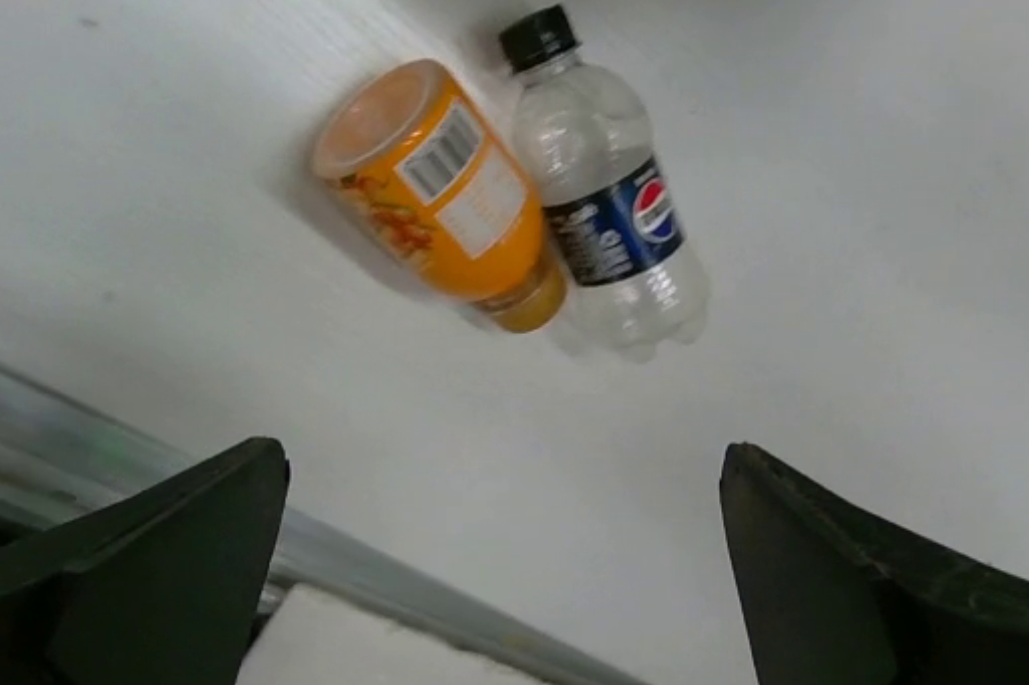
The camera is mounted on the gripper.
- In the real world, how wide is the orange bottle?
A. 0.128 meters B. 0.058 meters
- B
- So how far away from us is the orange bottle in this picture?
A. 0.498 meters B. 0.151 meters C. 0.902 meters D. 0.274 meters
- D
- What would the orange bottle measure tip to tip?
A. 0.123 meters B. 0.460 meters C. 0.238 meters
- A
